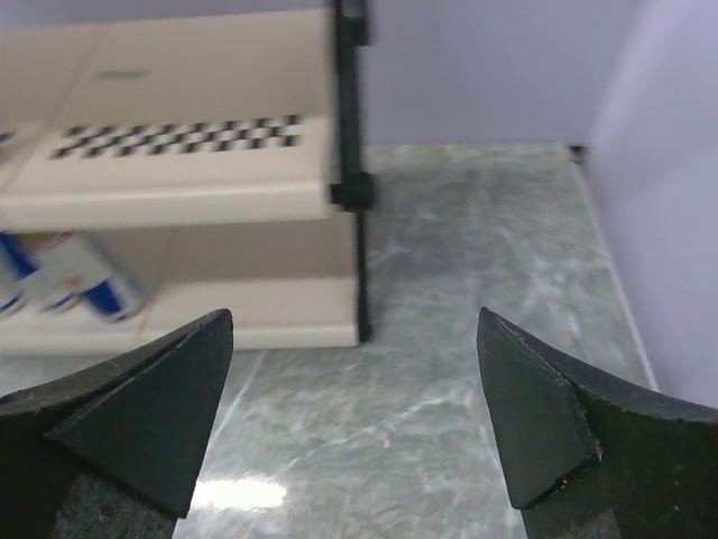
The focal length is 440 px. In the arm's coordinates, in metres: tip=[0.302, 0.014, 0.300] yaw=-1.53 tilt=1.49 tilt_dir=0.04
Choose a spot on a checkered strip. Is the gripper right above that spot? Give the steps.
Checkered strip: pixel (171, 139)
Where the gripper would land: (387, 479)
Gap right in the image ~ -0.145 m
Gap up in the image ~ 0.191 m
Image right, in the arm's axes = (cos(yaw), sin(yaw)) = (cos(-1.53), sin(-1.53)) = (0.041, -0.999)
Image up, in the arm's axes = (-sin(yaw), cos(yaw)) = (0.999, 0.041)
Move = gap right * image right + gap up * image up = -0.145 * (0.041, -0.999) + 0.191 * (0.999, 0.041) = (0.185, 0.153) m
New position = tip + move = (0.302, 0.014) + (0.185, 0.153) = (0.487, 0.167) m
Length of the move = sqrt(0.185**2 + 0.153**2) = 0.240 m
Lined up (within 0.02 m)? 0.240 >= 0.02, so no
